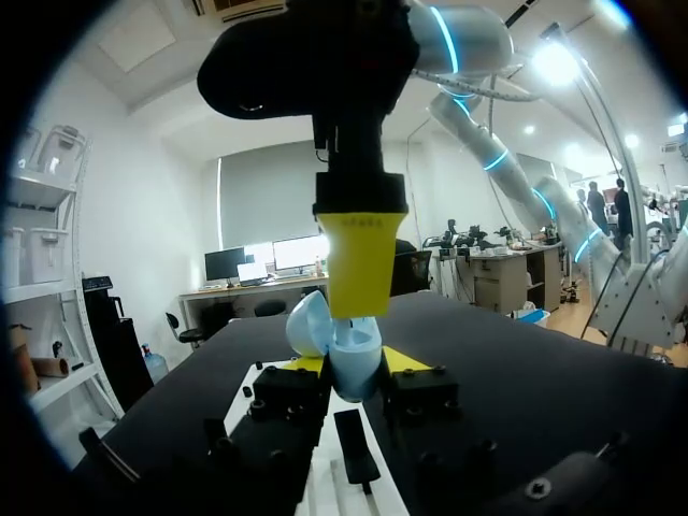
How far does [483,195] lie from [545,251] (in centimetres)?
164.7

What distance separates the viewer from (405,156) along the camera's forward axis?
281.6cm

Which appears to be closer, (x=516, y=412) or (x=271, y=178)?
(x=516, y=412)

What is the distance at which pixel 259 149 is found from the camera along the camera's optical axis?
2587 mm

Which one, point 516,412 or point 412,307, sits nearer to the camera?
point 516,412

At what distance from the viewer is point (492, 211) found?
2845 mm

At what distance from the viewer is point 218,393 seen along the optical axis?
236mm

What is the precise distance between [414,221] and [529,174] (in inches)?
96.44

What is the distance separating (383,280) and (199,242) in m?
3.066

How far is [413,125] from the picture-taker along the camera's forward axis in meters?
2.517

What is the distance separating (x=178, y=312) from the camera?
1.816 metres

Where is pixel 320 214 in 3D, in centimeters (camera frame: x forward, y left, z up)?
(6.2, 0.9, 1.4)

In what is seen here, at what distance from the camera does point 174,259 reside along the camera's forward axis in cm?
186.3

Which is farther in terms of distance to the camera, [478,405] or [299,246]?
[299,246]

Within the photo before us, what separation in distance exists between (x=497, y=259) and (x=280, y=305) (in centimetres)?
183.7

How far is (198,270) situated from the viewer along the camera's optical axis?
2305 mm

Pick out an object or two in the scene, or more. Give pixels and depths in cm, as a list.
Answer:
- light-blue earbud case (353,360): 9.1 cm

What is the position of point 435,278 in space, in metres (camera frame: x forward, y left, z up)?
(2.485, -0.939, -0.182)
